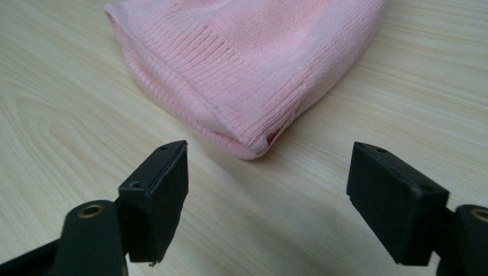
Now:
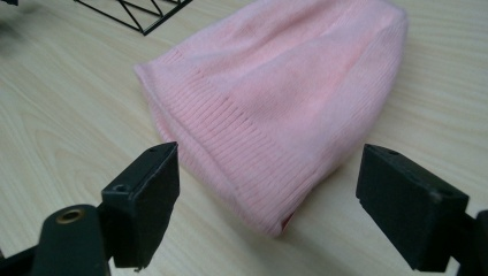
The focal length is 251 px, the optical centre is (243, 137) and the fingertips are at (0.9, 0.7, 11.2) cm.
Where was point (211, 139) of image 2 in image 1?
[189, 70]
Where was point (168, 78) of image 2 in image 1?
[142, 14]
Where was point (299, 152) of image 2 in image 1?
[285, 70]
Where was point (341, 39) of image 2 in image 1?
out of view
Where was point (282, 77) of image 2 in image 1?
[266, 3]
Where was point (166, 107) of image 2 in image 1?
[139, 40]
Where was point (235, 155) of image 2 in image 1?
[216, 82]
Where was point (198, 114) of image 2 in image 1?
[175, 45]
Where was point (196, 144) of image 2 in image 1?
[172, 72]
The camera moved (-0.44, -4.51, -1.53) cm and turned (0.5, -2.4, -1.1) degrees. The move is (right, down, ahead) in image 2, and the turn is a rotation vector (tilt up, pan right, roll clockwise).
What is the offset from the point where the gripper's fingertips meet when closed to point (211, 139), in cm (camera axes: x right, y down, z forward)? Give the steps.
Match in image 1: (189, 70)
Lens distortion: small
With the camera's turn undone = (189, 70) rotated by (-0.5, 2.4, 1.1) degrees = (201, 72)
Parallax in y = 72 - 139 = -67 px
Pixels from centre = 72 - 137 = -65 px
Depth = (focal length * move down - pixels from centre * move ahead) / parallax = (251 * (-4.51) - (-65) * (-1.53)) / (-67) = (-1132.01 - 99.45) / (-67) = -1231.46 / (-67) = 18.4 cm
Right of the camera = (x - centre x) * depth / focal length = (211 - 243) * 18.4 / 251 = -2.3 cm
Down from the camera = (y - centre y) * depth / focal length = (139 - 137) * 18.4 / 251 = 0.1 cm
From the fingertips = (right, down, depth) - fingertips = (-2.3, 0.1, 18.4) - (0.9, 0.7, 11.2) = (-3.2, -0.6, 7.2) cm
Would closing now pinch that exact spot? no
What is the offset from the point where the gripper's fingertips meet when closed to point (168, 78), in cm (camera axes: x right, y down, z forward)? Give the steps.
Match in image 1: (142, 14)
Lens distortion: small
With the camera's turn undone = (142, 14) rotated by (-0.5, 2.4, 1.1) degrees = (157, 17)
Parallax in y = 17 - 78 = -61 px
Pixels from centre = 17 - 137 = -120 px
Depth = (focal length * move down - pixels from centre * move ahead) / parallax = (251 * (-4.51) - (-120) * (-1.53)) / (-61) = (-1132.01 - 183.6) / (-61) = -1315.61 / (-61) = 21.6 cm
Right of the camera = (x - centre x) * depth / focal length = (168 - 243) * 21.6 / 251 = -6.5 cm
Down from the camera = (y - centre y) * depth / focal length = (78 - 137) * 21.6 / 251 = -5.1 cm
From the fingertips = (right, down, depth) - fingertips = (-6.5, -5.1, 21.6) - (0.9, 0.7, 11.2) = (-7.4, -5.8, 10.4) cm
Would closing now pinch that exact spot? no
